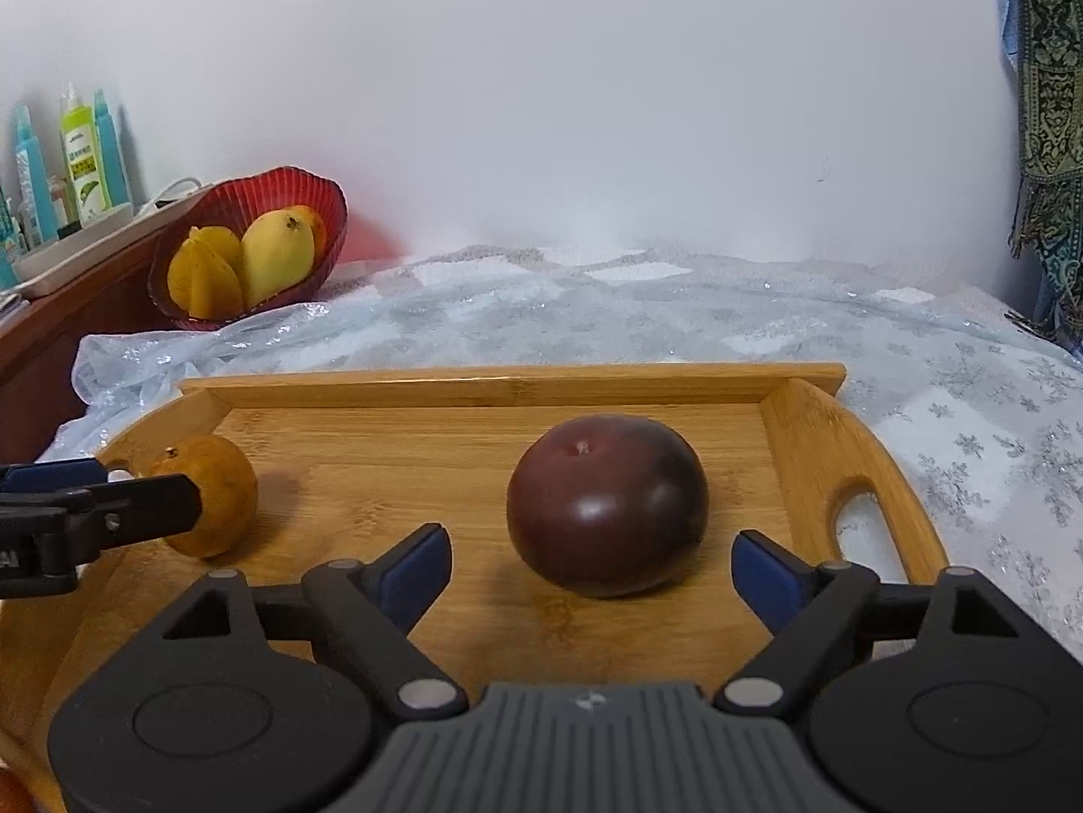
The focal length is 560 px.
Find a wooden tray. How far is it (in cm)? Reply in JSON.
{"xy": [518, 380], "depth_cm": 26.3}
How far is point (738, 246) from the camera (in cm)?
55.4
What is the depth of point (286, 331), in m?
0.373
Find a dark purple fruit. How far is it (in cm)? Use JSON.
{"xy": [608, 506], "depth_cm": 15.8}
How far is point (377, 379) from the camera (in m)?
0.273
